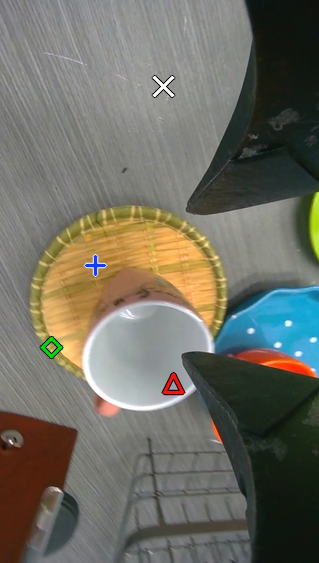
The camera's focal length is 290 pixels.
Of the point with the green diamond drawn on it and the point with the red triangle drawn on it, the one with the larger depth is the point with the green diamond drawn on it.
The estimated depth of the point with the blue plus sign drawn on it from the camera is twenty-five centimetres.
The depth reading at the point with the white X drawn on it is twenty-three centimetres.
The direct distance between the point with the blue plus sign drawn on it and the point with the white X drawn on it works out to sixteen centimetres.
